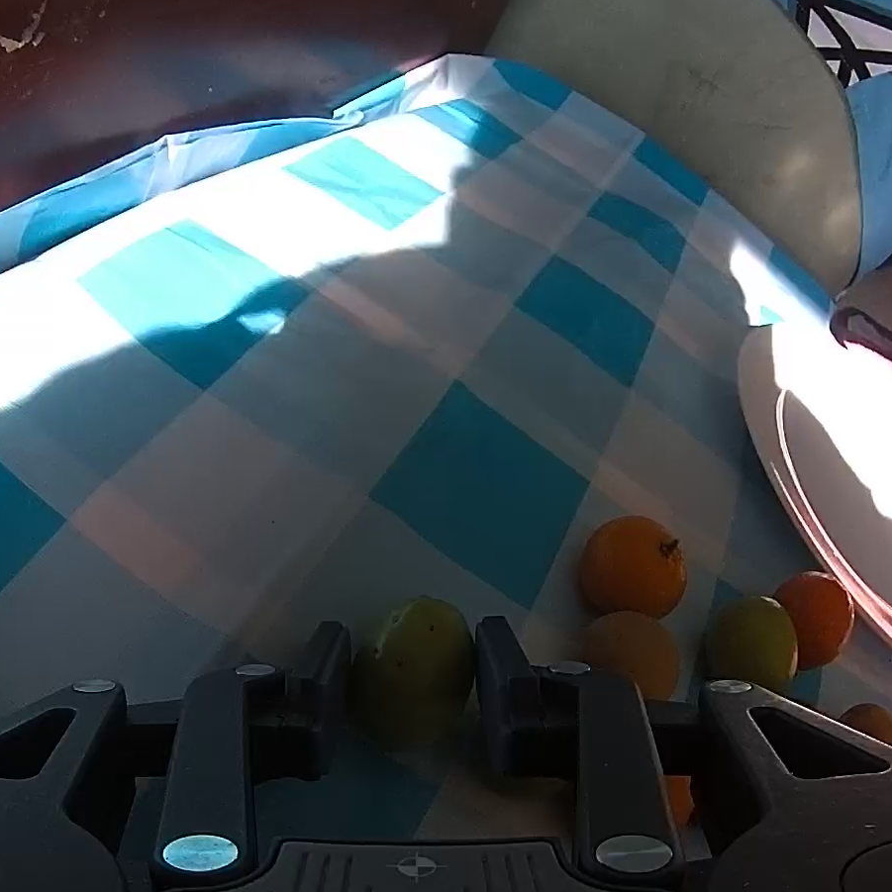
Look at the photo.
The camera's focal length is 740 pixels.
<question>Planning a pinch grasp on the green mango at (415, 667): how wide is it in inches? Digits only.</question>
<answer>1.2</answer>
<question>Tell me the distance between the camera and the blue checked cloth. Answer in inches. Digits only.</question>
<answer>8.2</answer>
